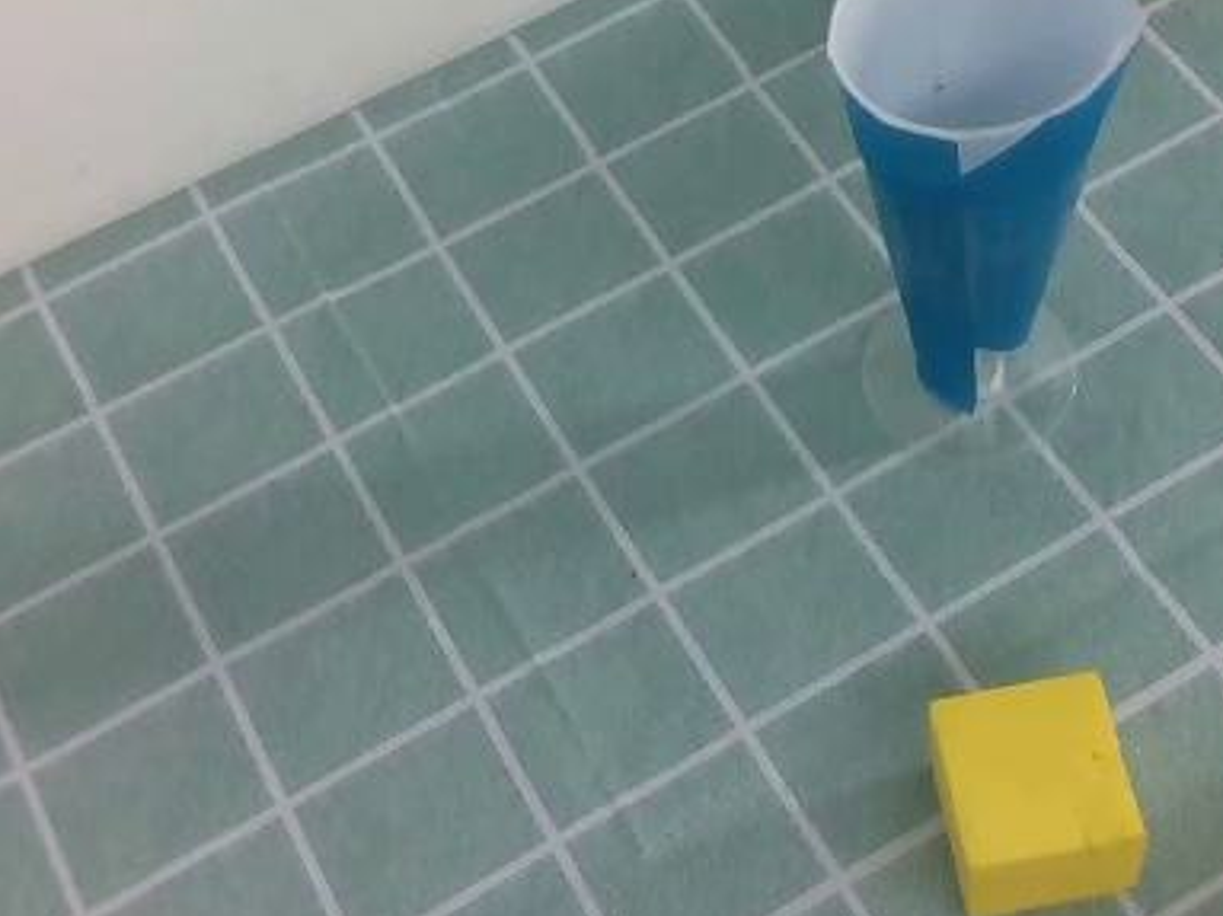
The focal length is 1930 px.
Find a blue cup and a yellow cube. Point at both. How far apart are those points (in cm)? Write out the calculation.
Blue cup: pixel (981, 39), depth ≈ 39.5 cm
Yellow cube: pixel (1033, 773), depth ≈ 39.8 cm
Gap in the image plane ≈ 15.1 cm
Depth gap = 39.8 - 39.5 = 0.3 cm
Straight-line distance = √(gap in the image plane² + depth gap²) = √(15.1² + 0.3²) = 15.1 cm
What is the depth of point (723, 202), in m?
0.538
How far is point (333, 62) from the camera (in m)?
0.559
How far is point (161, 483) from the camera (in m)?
0.507
